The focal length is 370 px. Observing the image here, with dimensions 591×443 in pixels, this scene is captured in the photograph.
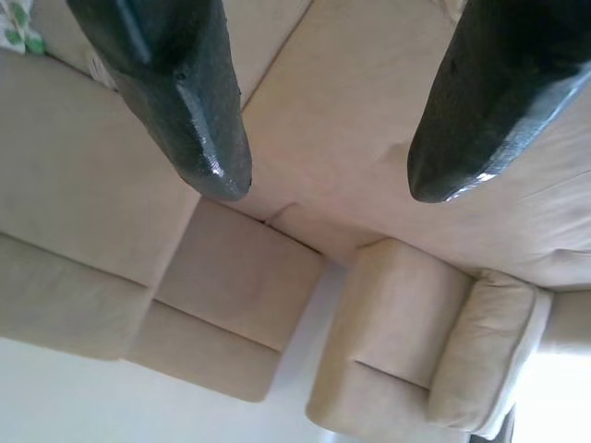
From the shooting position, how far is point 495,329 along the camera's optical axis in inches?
40.52

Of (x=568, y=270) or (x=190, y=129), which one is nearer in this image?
(x=190, y=129)

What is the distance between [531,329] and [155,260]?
1.04 meters

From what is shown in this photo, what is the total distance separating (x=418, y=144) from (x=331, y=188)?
83.2 centimetres

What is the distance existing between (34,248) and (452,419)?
116.4cm

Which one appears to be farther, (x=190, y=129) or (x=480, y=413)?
(x=480, y=413)

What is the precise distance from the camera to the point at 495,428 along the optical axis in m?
1.07

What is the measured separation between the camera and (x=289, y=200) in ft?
3.48

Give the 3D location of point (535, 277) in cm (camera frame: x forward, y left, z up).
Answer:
(102.3, -67.1, -14.8)

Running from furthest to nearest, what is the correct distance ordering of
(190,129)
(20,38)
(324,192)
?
(324,192), (20,38), (190,129)

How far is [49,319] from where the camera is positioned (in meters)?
0.82

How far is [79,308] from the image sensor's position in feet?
2.74

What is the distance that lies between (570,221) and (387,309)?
1.585 feet

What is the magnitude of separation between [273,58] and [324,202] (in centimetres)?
43.3

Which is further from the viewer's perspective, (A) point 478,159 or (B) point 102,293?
(B) point 102,293

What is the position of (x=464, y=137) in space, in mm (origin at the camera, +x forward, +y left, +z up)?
(72, -33, 17)

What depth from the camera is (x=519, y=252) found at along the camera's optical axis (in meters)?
0.93

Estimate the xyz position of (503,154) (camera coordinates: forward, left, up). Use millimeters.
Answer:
(70, -40, 13)

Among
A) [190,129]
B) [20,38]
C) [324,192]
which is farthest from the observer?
[324,192]

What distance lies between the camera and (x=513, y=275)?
1045mm

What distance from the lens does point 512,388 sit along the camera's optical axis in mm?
1039

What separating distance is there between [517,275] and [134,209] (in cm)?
103.9

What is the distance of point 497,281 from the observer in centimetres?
104.1
